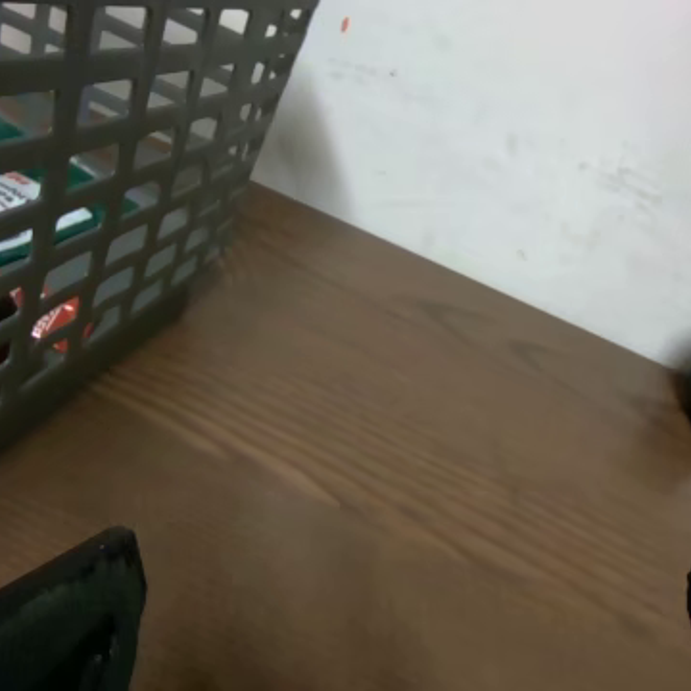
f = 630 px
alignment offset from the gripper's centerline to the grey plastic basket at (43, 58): 3.8 inches left, 2.7 inches up
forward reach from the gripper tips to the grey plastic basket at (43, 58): 4.1 inches
